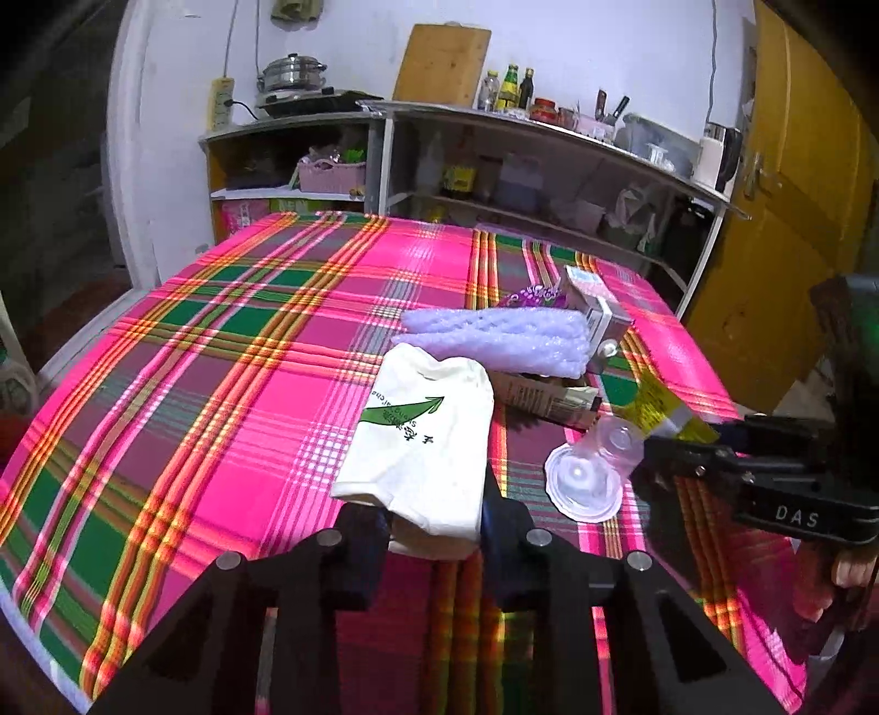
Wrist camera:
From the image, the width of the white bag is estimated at 4.4 cm.
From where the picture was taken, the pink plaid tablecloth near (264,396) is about 17.8 cm away.
